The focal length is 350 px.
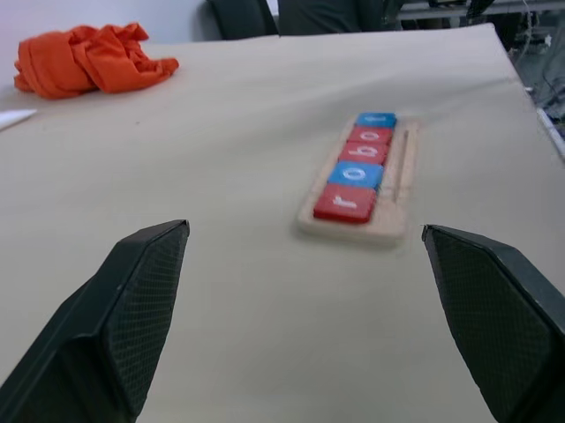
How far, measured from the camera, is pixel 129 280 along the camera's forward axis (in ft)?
0.21

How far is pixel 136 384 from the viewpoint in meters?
0.07

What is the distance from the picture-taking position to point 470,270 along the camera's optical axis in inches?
3.11

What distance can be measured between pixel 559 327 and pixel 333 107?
12.60 inches

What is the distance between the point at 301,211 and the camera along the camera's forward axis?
0.21m

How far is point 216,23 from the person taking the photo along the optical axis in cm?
98.0

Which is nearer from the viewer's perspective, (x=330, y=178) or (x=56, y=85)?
(x=330, y=178)

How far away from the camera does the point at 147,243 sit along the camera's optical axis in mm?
74

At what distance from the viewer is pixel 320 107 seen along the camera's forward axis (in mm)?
351

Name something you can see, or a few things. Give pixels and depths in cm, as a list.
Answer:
- tray [388,226]: 18.7 cm

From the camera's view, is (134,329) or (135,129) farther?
(135,129)

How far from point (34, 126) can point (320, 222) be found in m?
0.39

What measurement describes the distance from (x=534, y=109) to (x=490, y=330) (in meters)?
0.32

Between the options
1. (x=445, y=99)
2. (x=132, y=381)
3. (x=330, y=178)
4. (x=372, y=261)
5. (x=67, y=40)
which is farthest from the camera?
(x=67, y=40)

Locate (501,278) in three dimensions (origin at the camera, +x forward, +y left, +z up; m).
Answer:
(0.067, -0.043, -0.013)

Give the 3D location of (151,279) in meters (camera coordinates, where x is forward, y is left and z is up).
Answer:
(0.074, 0.028, -0.014)

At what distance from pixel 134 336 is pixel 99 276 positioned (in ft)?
0.04

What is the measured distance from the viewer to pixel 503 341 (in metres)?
0.07
